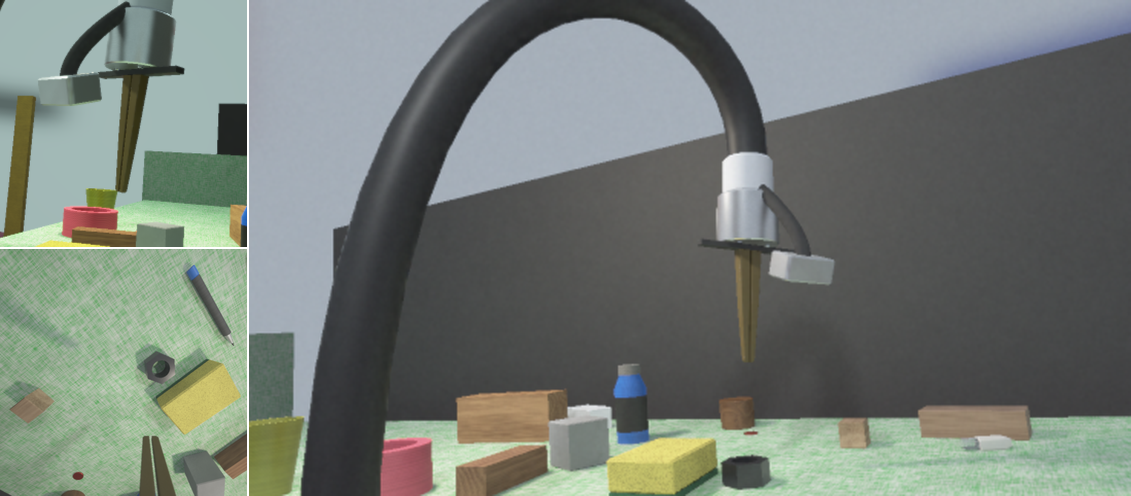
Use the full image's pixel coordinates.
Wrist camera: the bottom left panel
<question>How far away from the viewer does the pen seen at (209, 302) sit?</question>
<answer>144 millimeters.</answer>
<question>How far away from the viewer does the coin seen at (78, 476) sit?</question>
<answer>245 millimeters.</answer>
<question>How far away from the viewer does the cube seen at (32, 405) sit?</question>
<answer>170 millimeters.</answer>
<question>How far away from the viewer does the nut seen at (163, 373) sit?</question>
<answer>172 millimeters.</answer>
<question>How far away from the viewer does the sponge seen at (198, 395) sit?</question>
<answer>156 millimeters.</answer>
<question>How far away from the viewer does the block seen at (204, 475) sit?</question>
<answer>196 millimeters.</answer>
